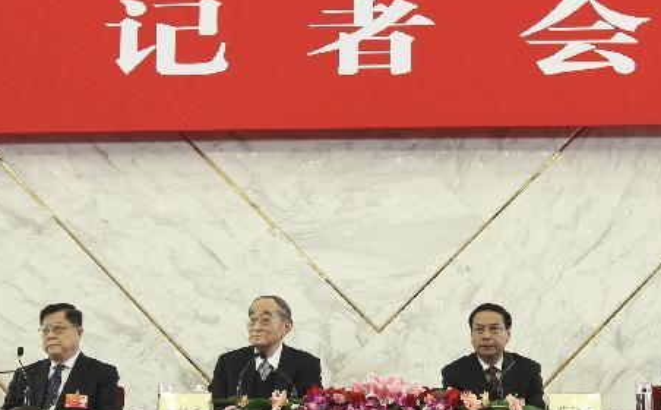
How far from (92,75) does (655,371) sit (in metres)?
2.72

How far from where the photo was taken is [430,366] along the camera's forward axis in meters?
4.93

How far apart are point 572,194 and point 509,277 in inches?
18.3

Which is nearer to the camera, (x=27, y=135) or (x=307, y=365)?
(x=307, y=365)

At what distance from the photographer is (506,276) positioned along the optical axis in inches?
196

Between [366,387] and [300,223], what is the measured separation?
241 centimetres

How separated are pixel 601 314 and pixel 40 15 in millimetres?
2769

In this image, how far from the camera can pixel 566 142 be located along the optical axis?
5.10m

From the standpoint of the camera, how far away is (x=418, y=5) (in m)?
5.07

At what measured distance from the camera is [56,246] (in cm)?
517

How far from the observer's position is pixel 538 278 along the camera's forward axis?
16.3 feet

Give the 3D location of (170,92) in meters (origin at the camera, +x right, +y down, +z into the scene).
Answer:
(-0.69, -0.48, 5.07)

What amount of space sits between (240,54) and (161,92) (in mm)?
377

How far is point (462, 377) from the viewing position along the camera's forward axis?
14.2ft

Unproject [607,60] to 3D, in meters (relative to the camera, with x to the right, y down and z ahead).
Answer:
(1.19, -0.62, 4.94)

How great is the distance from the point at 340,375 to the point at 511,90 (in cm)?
142

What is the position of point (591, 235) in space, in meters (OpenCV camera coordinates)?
(1.13, 0.13, 5.01)

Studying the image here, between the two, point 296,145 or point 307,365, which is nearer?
point 307,365

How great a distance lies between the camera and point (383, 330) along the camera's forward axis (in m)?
4.98

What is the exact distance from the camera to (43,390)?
4411 millimetres
